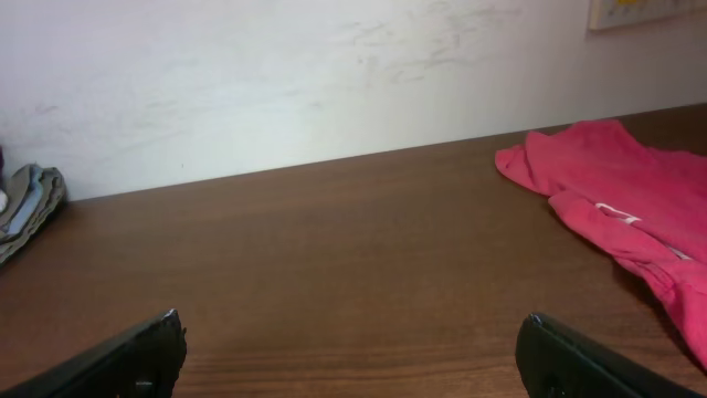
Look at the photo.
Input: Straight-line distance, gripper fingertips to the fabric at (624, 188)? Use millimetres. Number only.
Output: 431
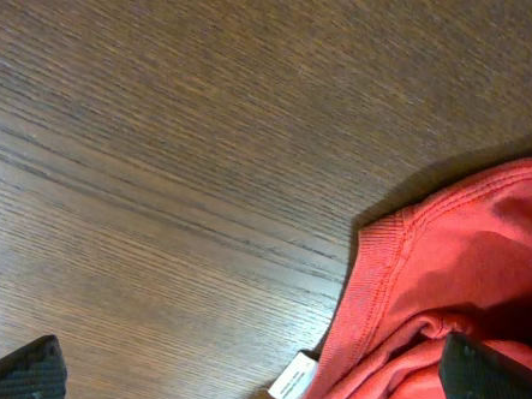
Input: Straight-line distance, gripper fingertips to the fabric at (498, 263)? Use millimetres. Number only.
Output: 145
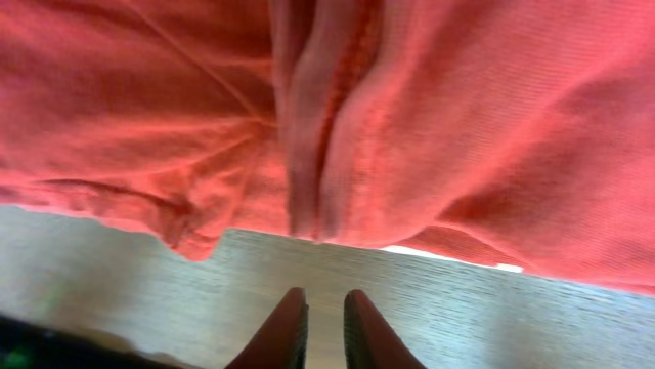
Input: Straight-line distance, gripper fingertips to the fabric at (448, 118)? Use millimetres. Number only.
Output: 64
